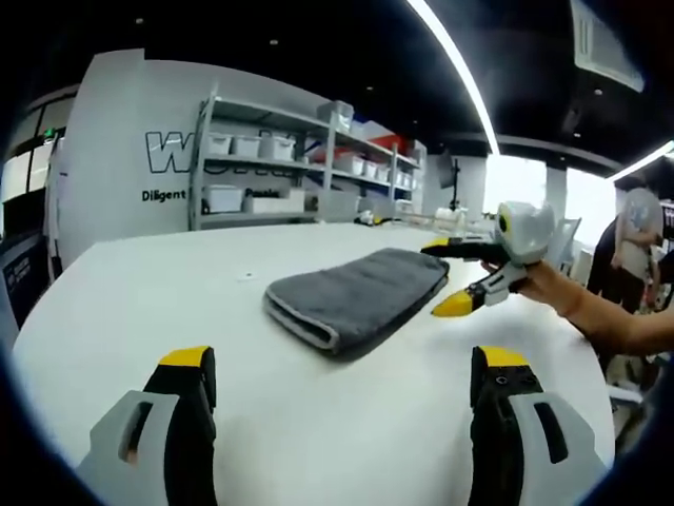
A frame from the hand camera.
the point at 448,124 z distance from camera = 4292 millimeters
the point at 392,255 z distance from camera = 459 millimeters
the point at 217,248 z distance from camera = 569 millimeters
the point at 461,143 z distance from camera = 5259 millimeters
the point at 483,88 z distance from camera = 2470 millimeters
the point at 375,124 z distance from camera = 4103 millimeters
